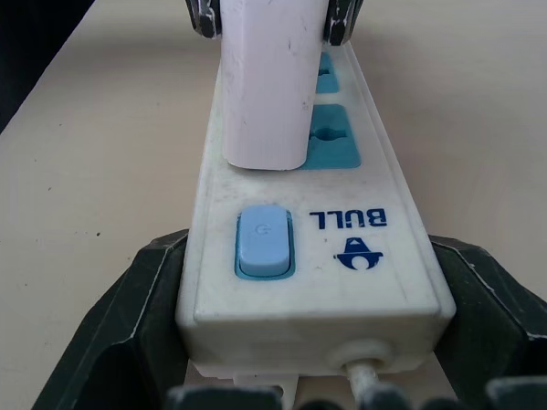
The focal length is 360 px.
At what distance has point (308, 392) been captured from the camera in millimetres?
94

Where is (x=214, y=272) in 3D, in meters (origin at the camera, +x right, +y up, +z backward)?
(-0.012, -0.014, -0.075)

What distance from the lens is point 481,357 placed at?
65 mm

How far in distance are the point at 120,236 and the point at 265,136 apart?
71 mm

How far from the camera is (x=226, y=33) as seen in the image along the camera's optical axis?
82mm

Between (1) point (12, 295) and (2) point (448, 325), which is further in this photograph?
(1) point (12, 295)

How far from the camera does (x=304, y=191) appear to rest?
9.2 cm

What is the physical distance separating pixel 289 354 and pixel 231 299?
19 millimetres

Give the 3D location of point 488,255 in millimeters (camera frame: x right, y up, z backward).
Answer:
(44, -10, -74)

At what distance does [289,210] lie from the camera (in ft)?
0.29

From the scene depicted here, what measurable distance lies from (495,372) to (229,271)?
2.06 inches

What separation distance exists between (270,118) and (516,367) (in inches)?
2.73

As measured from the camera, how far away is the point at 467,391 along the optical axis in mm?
68

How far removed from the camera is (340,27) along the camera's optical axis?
0.08 meters

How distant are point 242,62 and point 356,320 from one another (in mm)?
60

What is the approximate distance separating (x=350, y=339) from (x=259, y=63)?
6.2cm

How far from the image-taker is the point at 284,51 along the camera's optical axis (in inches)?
3.14

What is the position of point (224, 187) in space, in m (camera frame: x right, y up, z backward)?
(-0.013, 0.005, -0.095)

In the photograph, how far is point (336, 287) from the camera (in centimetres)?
7.3

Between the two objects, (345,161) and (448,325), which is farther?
(345,161)

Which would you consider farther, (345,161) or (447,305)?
(345,161)
